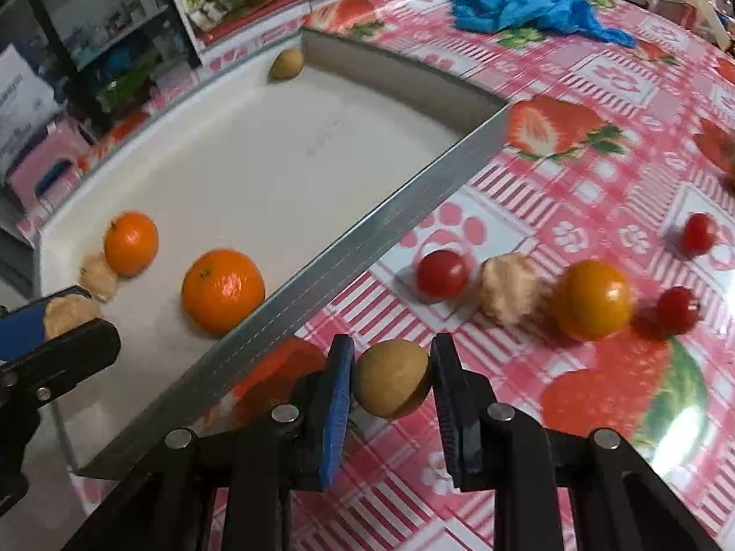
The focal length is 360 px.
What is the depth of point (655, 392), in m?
0.118
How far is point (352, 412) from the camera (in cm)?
13.5
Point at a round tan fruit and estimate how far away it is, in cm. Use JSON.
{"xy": [394, 382], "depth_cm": 10.1}
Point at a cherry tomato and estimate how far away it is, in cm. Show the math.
Position in the image: (441, 273)
Edge pixels: (415, 274), (468, 274)
Apparent size = 468 - 415 = 53 px
Physical size ≈ 2.2 cm
Depth = focal length * physical size / apparent size = 360 * 2.2 / 53 = 14.9 cm
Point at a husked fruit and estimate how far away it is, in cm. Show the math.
Position in the image: (510, 287)
Edge pixels: (502, 254), (516, 324)
Apparent size = sqrt((516 - 502)^2 + (324 - 254)^2) = 71 px
Physical size ≈ 2.9 cm
Depth = focal length * physical size / apparent size = 360 * 2.9 / 71 = 14.7 cm
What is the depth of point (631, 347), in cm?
13.1
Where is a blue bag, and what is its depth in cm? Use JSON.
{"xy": [522, 4], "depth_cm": 28.0}
